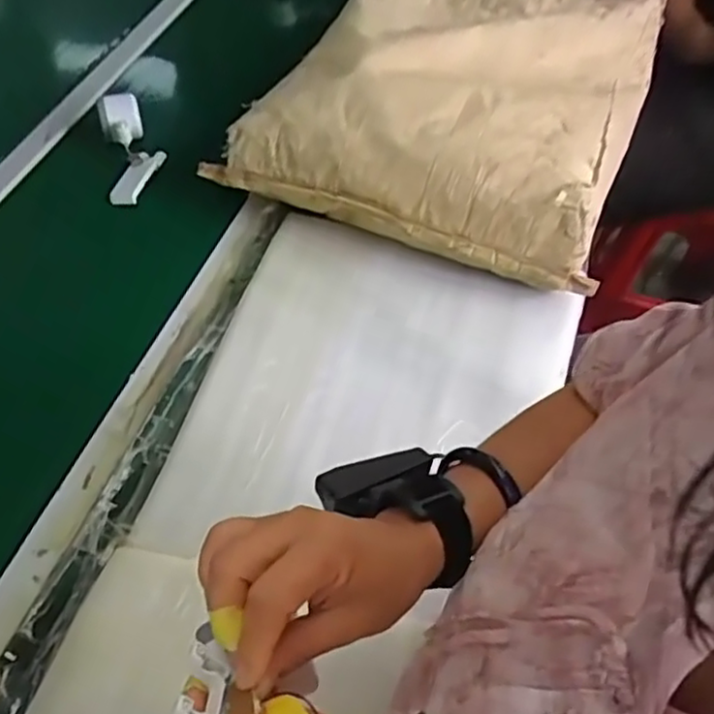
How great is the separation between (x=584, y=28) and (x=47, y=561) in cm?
105.5

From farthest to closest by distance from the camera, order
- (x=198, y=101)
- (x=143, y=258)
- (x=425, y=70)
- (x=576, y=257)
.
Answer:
(x=198, y=101) > (x=143, y=258) > (x=425, y=70) > (x=576, y=257)

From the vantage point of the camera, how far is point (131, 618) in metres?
0.559

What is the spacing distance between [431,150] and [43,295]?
0.653 metres

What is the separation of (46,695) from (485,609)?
1.293ft

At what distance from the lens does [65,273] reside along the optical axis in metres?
1.039

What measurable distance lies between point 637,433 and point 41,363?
105.9 cm

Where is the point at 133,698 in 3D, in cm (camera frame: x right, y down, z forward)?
(-18.6, 28.3, 51.7)

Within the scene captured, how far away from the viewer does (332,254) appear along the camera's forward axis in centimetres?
85.8

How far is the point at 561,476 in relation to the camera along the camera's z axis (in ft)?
1.021

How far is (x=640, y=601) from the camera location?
0.843 ft

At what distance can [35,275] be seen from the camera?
1036 millimetres

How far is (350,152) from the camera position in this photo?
0.808m

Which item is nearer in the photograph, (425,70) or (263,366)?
(263,366)

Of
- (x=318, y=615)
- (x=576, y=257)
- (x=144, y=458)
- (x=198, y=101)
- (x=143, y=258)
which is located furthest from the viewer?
(x=198, y=101)

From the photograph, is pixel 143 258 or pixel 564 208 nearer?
pixel 564 208

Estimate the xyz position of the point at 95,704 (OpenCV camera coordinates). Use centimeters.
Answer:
(-21.2, 28.2, 50.3)

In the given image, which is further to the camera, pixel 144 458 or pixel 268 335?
pixel 268 335

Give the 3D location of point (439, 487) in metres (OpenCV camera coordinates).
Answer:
(0.046, 0.075, 0.376)

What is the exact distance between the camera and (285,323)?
0.795 metres

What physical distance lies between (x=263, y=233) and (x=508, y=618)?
0.658 metres

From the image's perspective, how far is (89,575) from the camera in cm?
57.9

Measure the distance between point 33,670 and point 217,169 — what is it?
1.967 feet
